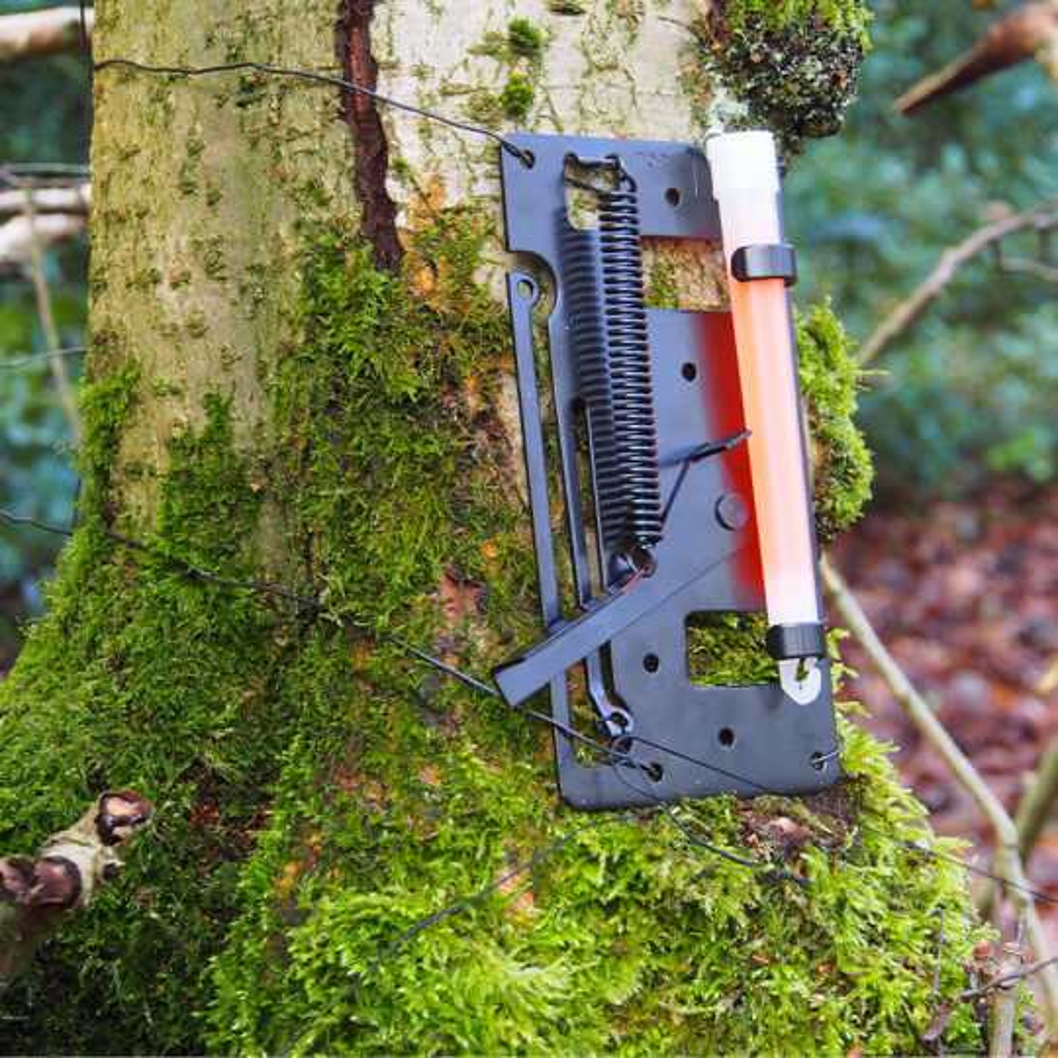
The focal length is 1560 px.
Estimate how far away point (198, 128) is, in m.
0.425
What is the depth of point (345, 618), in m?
0.401
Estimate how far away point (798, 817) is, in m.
0.404
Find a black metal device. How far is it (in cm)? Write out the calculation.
Position in the image: (641, 486)
Edge pixels: (588, 140), (688, 792)
Span in pixels = sqrt((688 - 588)^2 + (792 - 140)^2) = 660 px
Real span: about 17.2 cm
Distance = focal length * real span / span in pixels = 1560 * 17.2 / 660 = 40.7 cm
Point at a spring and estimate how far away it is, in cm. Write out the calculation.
Position in the image: (627, 381)
Edge pixels: (620, 169), (639, 561)
Span in pixels = sqrt((639 - 620)^2 + (561 - 169)^2) = 392 px
Real span: about 10.2 cm
Distance = focal length * real span / span in pixels = 1560 * 10.2 / 392 = 40.6 cm
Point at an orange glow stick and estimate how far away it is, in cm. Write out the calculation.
Position in the image: (769, 394)
Edge pixels: (741, 132), (804, 700)
Span in pixels = sqrt((804 - 741)^2 + (700 - 132)^2) = 571 px
Real span: about 15.0 cm
Distance = focal length * real span / span in pixels = 1560 * 15.0 / 571 = 41.0 cm
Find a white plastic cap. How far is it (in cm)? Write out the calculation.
Position in the image: (743, 163)
Edge pixels: (706, 153), (776, 171)
Span in pixels = sqrt((776 - 706)^2 + (171 - 153)^2) = 72 px
Real span: about 1.9 cm
Distance = focal length * real span / span in pixels = 1560 * 1.9 / 72 = 41.2 cm
